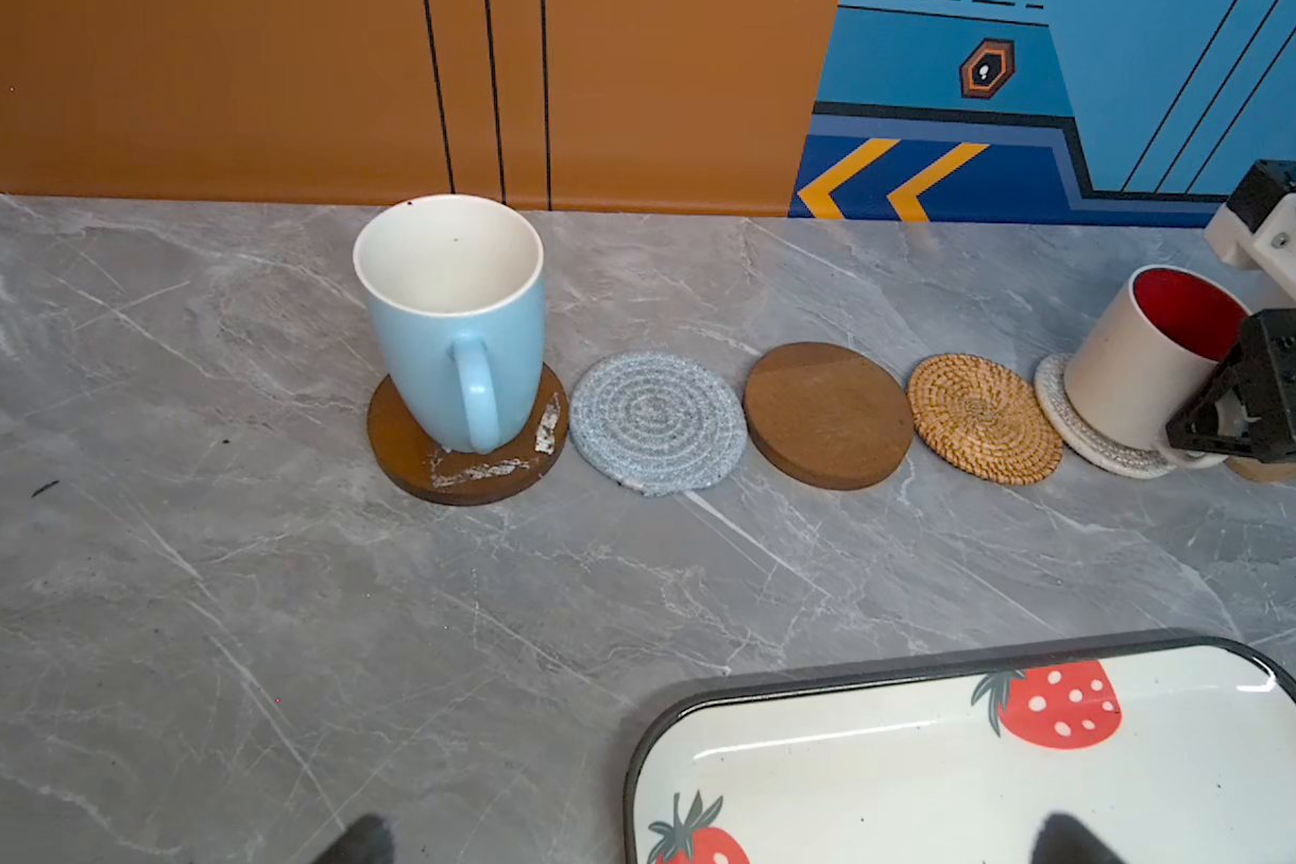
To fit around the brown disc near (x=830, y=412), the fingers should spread 0.108 m.
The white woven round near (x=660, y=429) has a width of 0.104 m.
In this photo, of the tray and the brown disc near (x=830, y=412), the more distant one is the brown disc.
